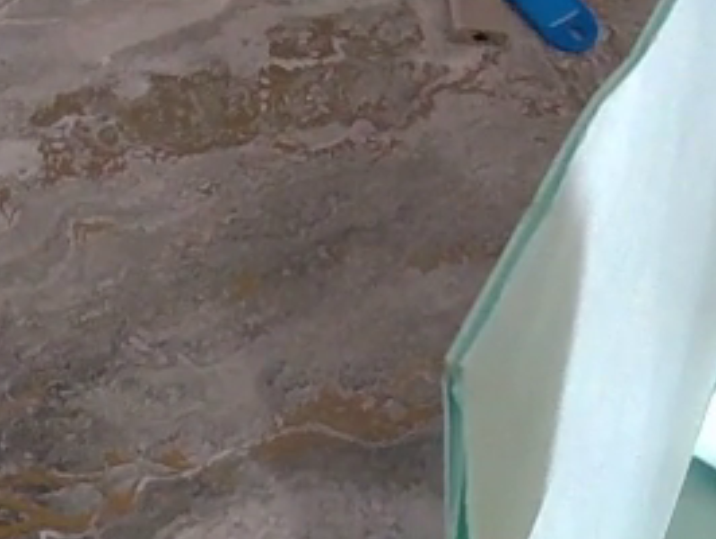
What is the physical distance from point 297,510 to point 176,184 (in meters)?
0.09

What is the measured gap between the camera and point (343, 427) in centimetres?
25.7

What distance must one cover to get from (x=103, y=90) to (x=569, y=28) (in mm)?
147

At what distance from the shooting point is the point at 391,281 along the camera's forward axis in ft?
0.92

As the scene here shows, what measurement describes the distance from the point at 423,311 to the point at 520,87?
8.8cm

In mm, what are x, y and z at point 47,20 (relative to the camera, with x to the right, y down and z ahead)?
(-83, -66, 295)

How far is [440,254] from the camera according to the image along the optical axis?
288 mm

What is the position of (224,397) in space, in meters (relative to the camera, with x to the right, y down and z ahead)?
(-0.031, 0.031, 0.254)

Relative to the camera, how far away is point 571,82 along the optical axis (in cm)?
33.1

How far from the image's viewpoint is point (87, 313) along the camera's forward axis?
256mm

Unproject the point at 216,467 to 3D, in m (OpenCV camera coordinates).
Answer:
(-0.032, 0.046, 0.245)

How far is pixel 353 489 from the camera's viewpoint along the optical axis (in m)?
0.25

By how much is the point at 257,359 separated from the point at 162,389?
0.02 m

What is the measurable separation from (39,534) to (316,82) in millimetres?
146

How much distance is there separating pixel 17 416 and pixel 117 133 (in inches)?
3.19

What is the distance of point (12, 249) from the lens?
26.0 cm

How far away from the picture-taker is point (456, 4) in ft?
1.09

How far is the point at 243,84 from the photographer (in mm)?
300
